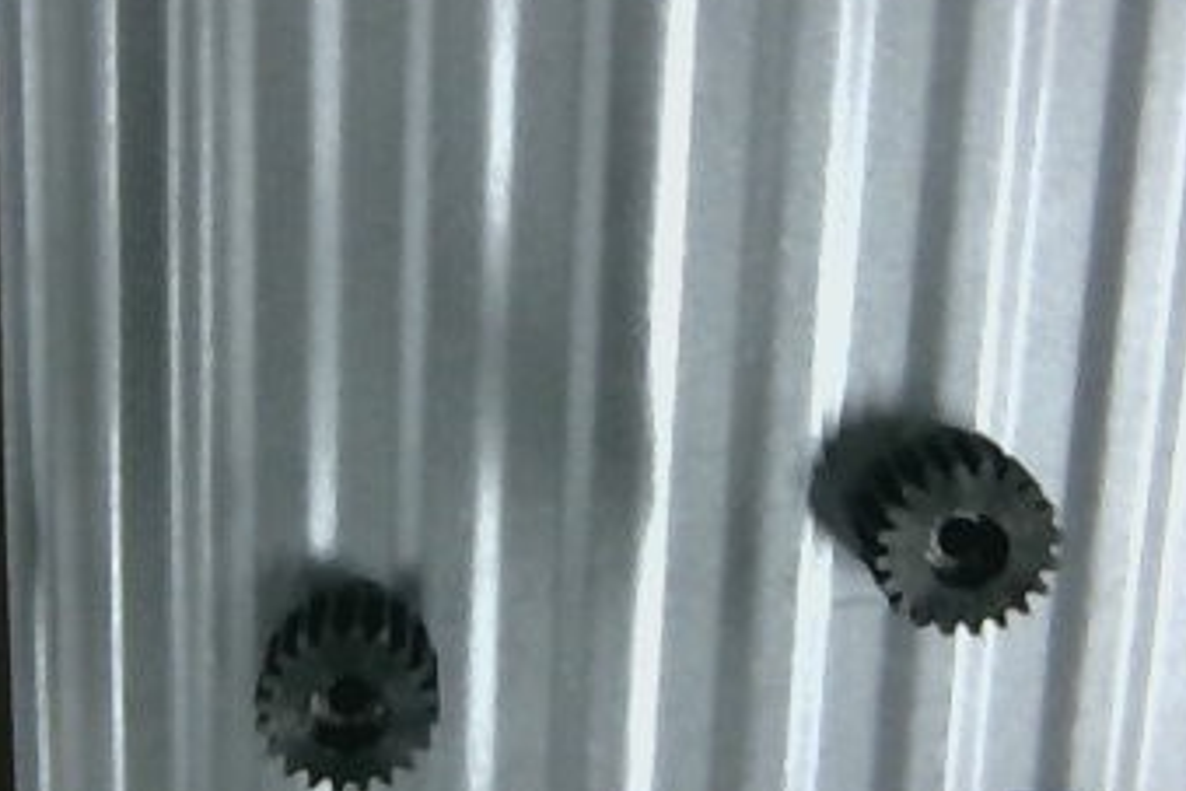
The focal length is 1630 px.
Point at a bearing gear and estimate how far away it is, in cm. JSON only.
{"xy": [348, 684], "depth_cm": 19.5}
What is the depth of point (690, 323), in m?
0.193
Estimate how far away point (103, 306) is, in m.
0.192
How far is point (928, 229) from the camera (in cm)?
19.0
